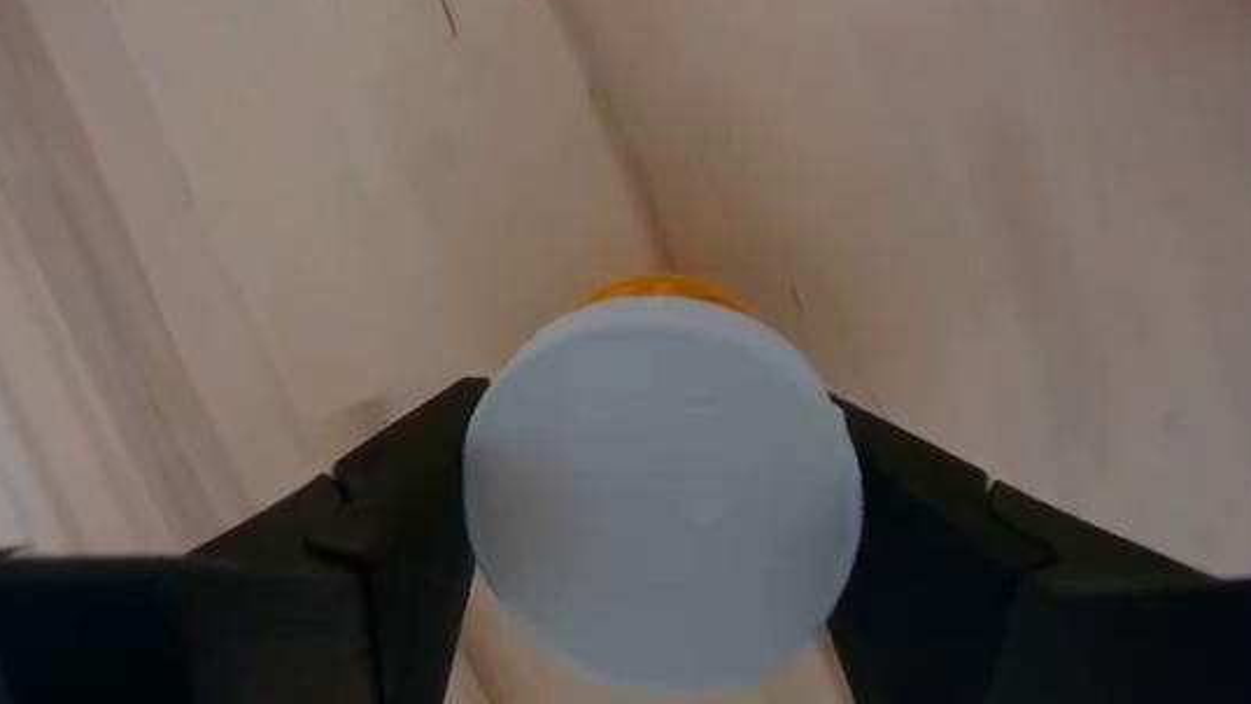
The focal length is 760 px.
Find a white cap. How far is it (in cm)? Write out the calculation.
Position in the image: (662, 490)
Edges: (464, 495), (860, 495)
Span in pixels = 860 - 464 = 396 px
Physical span ≈ 4.4 cm
Distance from the camera = focal length × physical span / span in pixels = 760 × 4.4 / 396 = 8.4 cm
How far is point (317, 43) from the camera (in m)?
0.170
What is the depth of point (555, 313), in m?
0.170
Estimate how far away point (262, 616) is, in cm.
4.3
